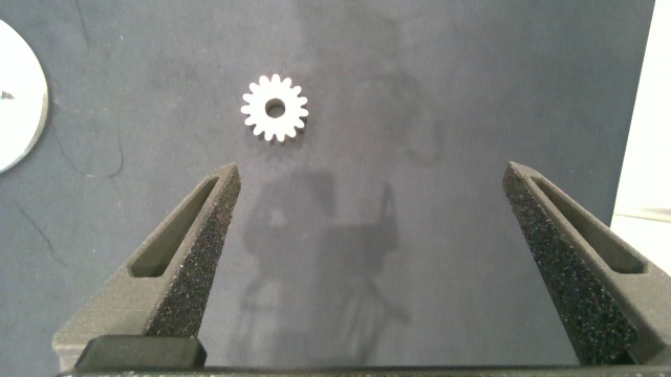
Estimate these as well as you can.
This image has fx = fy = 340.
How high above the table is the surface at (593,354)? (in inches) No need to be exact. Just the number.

9

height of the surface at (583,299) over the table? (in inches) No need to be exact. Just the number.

9

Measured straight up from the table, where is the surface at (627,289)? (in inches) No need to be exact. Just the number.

9

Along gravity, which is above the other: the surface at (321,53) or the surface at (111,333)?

surface at (111,333)

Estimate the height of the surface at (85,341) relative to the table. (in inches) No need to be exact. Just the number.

9

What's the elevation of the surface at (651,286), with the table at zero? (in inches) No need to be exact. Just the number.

9

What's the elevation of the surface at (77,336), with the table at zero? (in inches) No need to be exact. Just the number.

9

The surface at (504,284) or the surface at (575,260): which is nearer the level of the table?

surface at (504,284)

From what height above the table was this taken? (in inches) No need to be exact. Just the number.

12

